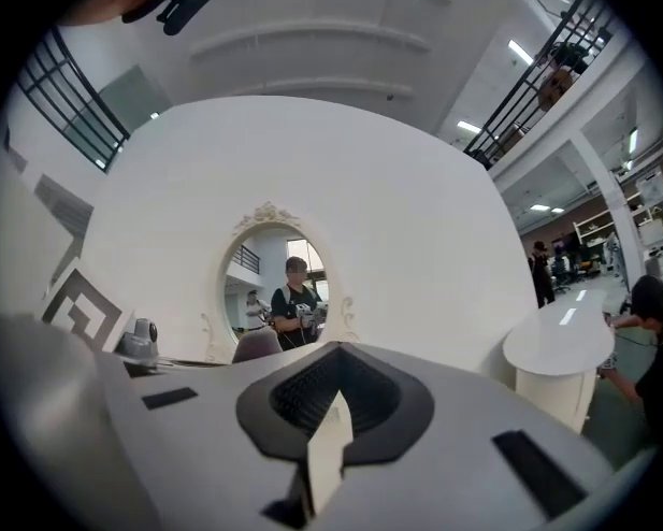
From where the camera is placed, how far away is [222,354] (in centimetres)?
53.1

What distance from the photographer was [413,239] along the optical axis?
69.1 cm

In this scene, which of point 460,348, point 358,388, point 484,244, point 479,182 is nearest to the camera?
point 358,388

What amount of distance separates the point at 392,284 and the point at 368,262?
13.5cm

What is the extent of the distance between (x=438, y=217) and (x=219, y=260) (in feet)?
3.517

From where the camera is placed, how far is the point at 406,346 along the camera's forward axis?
576 mm

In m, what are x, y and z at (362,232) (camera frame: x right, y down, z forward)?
(0.133, -0.141, 0.678)

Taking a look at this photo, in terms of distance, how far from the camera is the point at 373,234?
26.75 inches

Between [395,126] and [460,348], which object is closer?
[460,348]

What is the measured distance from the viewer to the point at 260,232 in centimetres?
69.0

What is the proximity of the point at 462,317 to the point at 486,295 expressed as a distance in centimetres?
23.0

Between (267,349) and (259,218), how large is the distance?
63.8cm

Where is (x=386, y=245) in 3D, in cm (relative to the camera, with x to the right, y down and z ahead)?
(23.6, -8.6, 67.2)

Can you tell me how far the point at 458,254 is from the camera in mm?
697

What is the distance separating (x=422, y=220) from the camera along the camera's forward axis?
722mm

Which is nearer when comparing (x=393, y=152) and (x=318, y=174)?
(x=318, y=174)

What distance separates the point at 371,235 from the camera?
2.222 feet

